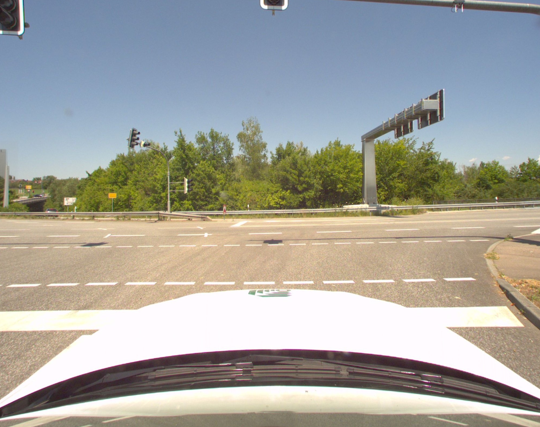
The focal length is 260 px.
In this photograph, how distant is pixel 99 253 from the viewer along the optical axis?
7.57 m

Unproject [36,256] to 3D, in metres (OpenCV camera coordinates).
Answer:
(-6.55, 1.16, 7.38)

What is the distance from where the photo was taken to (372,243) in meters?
8.15

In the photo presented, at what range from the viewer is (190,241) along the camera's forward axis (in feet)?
31.4

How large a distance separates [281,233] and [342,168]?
64.2 ft

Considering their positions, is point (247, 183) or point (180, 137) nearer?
point (180, 137)

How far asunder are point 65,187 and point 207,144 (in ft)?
214

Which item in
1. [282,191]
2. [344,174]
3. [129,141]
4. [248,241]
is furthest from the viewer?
[282,191]

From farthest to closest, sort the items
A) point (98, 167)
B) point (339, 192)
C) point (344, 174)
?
1. point (98, 167)
2. point (339, 192)
3. point (344, 174)

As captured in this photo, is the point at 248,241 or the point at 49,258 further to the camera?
the point at 248,241

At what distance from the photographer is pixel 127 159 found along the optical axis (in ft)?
135

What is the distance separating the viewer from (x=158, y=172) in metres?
29.9

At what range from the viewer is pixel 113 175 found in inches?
1570

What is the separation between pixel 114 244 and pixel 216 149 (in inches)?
1053

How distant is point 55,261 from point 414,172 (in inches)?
1347

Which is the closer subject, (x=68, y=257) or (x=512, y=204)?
(x=68, y=257)

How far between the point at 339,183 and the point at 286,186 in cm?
539

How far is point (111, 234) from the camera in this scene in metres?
12.4

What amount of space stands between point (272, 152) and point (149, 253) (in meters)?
26.5

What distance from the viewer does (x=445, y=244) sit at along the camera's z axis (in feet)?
25.1

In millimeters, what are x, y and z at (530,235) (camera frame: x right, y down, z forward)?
(8226, 670, 8450)

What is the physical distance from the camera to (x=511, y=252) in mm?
6337

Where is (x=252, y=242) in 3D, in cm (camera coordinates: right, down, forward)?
(-60, 94, 886)
